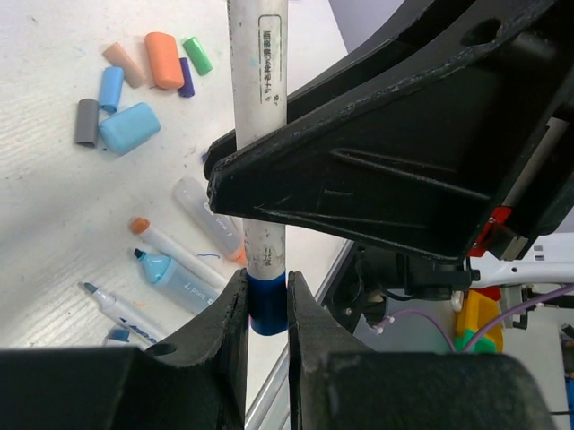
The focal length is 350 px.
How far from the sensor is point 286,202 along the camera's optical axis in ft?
0.330

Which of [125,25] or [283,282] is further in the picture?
[125,25]

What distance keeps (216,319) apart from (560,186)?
10.3cm

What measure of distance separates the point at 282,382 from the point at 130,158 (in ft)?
0.833

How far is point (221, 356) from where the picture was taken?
6.7cm

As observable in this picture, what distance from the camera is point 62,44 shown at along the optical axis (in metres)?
0.227

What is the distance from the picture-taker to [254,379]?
32.3cm

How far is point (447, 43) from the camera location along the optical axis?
8.5 cm

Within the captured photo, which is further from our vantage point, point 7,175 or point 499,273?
point 499,273

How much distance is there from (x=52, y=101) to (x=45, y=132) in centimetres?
2.1

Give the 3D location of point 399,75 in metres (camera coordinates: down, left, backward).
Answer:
(-0.036, -0.027, -0.087)

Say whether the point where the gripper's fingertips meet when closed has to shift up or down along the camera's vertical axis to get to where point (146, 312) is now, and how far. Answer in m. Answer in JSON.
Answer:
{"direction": "down", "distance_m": 0.043}

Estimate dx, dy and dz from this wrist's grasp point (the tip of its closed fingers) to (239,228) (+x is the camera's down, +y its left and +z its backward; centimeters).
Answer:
(-1.4, 4.0, -17.1)

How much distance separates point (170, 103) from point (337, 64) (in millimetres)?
212

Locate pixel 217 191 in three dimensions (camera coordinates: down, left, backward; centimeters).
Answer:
(-0.7, 2.1, -9.6)

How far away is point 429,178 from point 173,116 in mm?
246

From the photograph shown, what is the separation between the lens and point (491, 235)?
0.368ft

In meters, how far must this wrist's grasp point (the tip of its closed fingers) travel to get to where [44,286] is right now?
0.148

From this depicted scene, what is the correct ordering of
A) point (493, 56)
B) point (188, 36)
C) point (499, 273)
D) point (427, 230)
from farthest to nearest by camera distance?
point (499, 273)
point (188, 36)
point (427, 230)
point (493, 56)

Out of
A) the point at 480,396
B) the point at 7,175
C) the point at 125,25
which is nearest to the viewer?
the point at 480,396

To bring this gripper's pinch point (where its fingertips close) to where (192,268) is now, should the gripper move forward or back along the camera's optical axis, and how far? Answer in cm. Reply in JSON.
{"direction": "forward", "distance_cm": 12.6}

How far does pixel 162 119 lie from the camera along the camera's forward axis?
0.921 feet

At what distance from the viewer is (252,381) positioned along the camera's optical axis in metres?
0.320

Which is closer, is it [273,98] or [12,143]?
[273,98]

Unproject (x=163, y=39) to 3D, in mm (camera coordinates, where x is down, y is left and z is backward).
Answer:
(-139, 100, -269)

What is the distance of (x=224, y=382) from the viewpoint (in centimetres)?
6.5

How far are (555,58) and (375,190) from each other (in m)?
0.051
